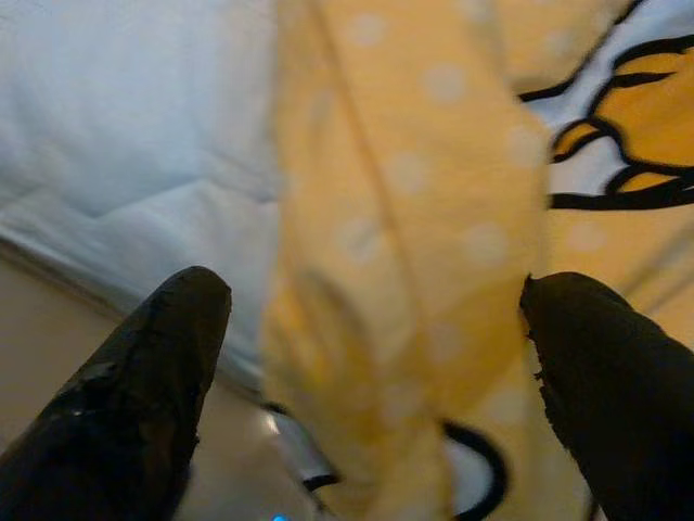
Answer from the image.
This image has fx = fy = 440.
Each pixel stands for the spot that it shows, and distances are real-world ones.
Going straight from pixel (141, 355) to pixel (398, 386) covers 6.5 cm.
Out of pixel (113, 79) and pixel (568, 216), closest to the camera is pixel (568, 216).
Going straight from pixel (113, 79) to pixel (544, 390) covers 22.2 cm.
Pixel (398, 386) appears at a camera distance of 11.0 cm.
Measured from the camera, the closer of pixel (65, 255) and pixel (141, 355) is pixel (141, 355).
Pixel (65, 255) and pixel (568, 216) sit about 23.5 cm from each other.
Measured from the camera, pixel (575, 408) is 8.1 cm away.
